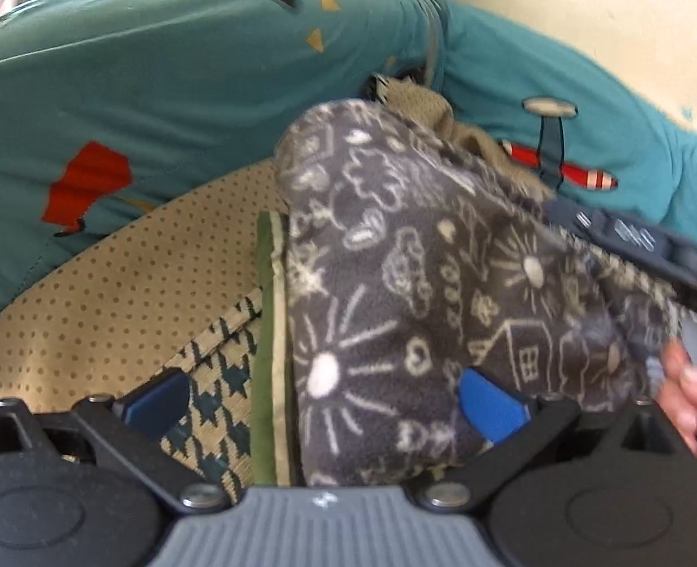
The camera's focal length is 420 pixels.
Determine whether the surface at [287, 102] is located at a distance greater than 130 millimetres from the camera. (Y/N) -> Y.
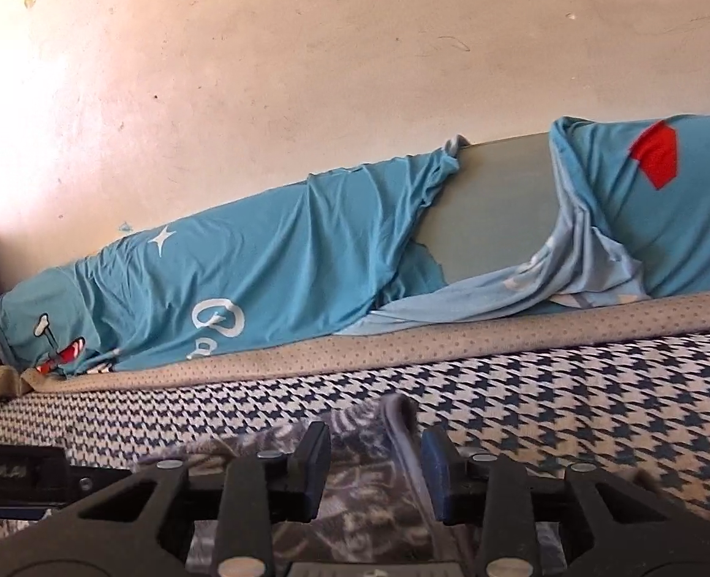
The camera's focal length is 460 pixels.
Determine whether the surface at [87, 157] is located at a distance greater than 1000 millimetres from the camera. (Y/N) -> N.
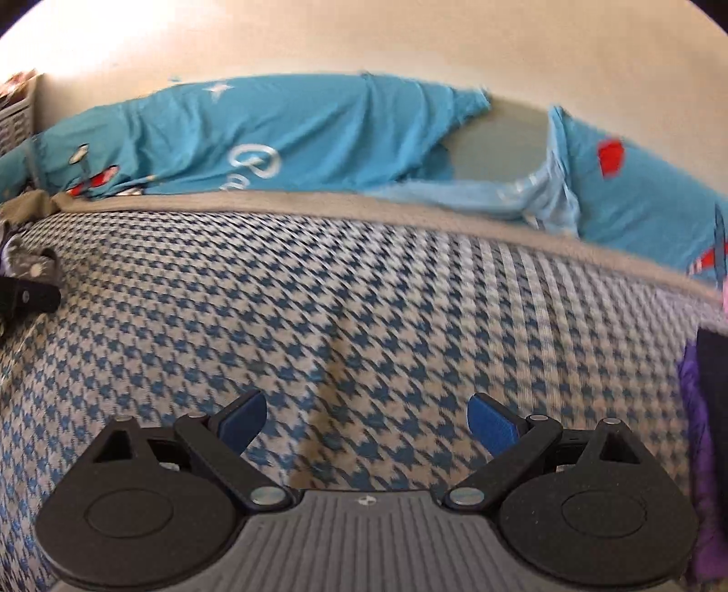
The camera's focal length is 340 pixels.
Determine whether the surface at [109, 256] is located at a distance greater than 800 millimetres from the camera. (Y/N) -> N.
